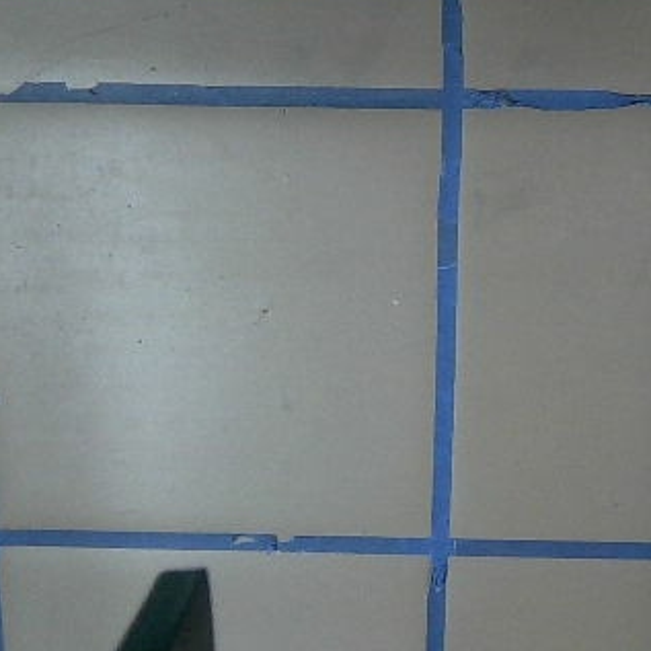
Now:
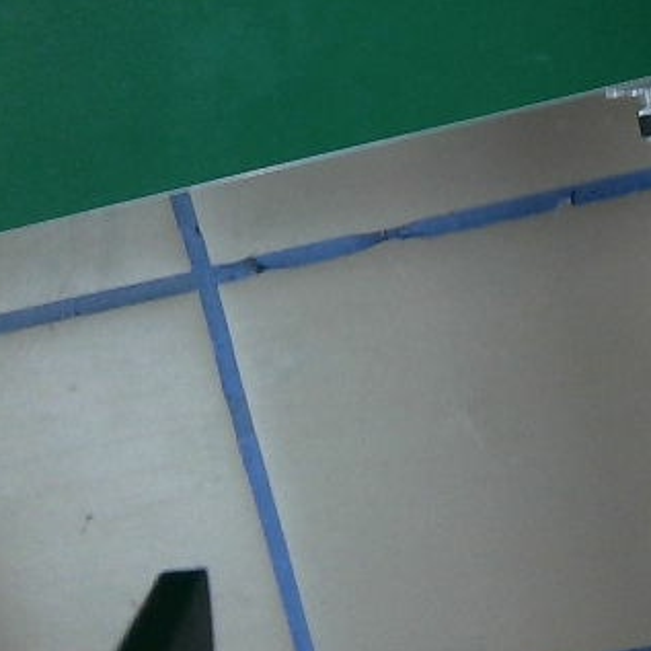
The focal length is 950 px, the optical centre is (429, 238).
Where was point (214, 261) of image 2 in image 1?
[467, 85]
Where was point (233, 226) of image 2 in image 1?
[495, 55]
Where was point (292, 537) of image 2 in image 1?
[461, 372]
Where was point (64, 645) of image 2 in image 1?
[199, 435]
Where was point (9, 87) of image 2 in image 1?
out of view
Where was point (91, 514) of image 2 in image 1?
[267, 307]
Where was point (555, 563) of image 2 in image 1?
out of view
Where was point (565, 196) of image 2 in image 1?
out of view
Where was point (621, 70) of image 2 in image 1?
out of view
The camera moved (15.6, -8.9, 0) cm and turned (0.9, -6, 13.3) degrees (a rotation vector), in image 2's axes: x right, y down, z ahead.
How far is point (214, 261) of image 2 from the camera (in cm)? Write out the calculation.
Match in image 1: (467, 85)
Lens distortion: small
Without the rotation = (467, 85) rotated by (-0.9, 6, -13.3) degrees = (531, 83)
Disparity in x = 531 - 214 = 317 px
Pixels from centre = 531 - 429 = 102 px
Depth = (focal length · move right - pixels from centre · move ahead) / disparity = (950 · 15.6 - 102 · 0) / 317 = (14820 - 0) / 317 = 14820 / 317 = 46.8 cm
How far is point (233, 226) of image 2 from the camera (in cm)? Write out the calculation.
Match in image 1: (495, 55)
Lens distortion: small
Without the rotation = (495, 55) rotated by (-0.9, 6, -13.3) degrees = (552, 47)
Disparity in x = 552 - 233 = 319 px
Pixels from centre = 552 - 429 = 123 px
Depth = (focal length · move right - pixels from centre · move ahead) / disparity = (950 · 15.6 - 123 · 0) / 319 = (14820 - 0) / 319 = 14820 / 319 = 46.5 cm
